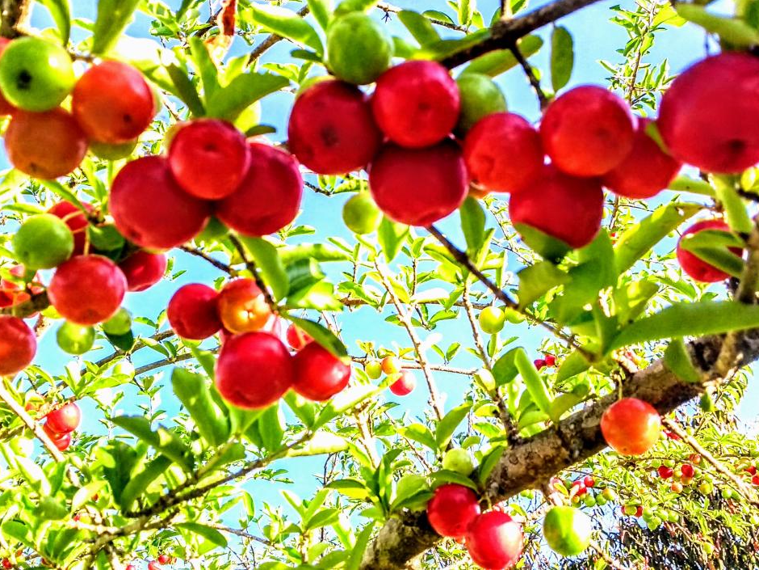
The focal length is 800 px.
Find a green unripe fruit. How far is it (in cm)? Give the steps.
Position in the image: (359, 48)
Edge pixels: (349, 13), (369, 83)
Apparent size = sqrt((369 - 349)^2 + (83 - 13)^2) = 73 px
True size: about 1.4 cm
Distance = focal length * true size / apparent size = 800 * 1.4 / 73 = 15.3 cm
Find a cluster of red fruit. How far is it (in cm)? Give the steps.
Position in the image: (255, 346)
Edge pixels: (174, 296), (332, 396)
Apparent size = sqrt((332 - 174)^2 + (396 - 296)^2) = 187 px
True size: about 4.5 cm
Distance = focal length * true size / apparent size = 800 * 4.5 / 187 = 19.3 cm
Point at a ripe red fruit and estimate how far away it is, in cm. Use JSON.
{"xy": [725, 114], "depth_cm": 12.1}
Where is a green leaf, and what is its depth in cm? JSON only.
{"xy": [693, 321], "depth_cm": 15.8}
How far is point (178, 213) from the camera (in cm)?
15.3
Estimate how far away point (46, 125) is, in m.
0.155
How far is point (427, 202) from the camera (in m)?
0.149
